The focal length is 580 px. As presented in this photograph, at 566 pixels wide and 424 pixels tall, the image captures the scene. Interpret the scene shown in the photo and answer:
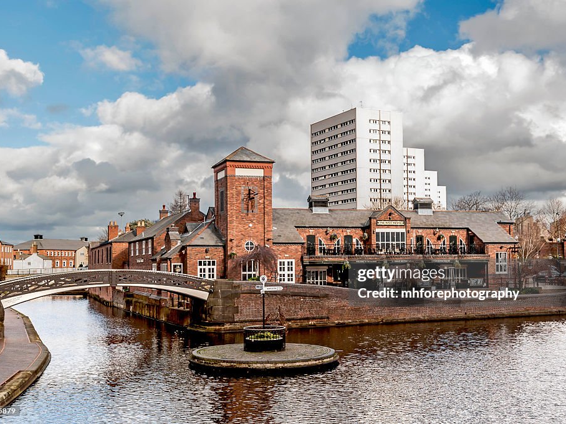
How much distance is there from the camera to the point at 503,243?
166ft

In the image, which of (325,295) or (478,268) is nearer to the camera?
(325,295)

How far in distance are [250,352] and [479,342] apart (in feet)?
45.1

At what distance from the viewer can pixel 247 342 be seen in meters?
26.1

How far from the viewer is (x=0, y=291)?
30.0m

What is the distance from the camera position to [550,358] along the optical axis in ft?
87.6

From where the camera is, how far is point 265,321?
36.4 metres

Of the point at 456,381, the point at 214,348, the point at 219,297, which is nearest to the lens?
the point at 456,381

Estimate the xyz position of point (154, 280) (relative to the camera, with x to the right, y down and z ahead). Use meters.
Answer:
(-8.06, 4.32, 36.29)

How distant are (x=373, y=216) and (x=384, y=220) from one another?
3.72 feet

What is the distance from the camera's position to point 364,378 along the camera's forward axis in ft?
73.9

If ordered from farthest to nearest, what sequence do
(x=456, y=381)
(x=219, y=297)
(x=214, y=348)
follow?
(x=219, y=297)
(x=214, y=348)
(x=456, y=381)

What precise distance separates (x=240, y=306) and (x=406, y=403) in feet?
61.0

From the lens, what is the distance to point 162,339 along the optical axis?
33.6 meters

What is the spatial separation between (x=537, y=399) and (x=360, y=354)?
9343mm

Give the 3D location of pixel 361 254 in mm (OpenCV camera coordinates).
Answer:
(6460, 3527, 47153)

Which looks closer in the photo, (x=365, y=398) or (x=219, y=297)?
(x=365, y=398)

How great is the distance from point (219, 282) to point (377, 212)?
19.5 m

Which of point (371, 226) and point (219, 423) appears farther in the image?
point (371, 226)

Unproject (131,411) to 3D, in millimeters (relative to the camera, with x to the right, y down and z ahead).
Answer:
(-4797, 6306, 18229)

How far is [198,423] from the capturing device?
1704cm

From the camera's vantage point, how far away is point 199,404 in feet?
62.2

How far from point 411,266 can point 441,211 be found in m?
9.56
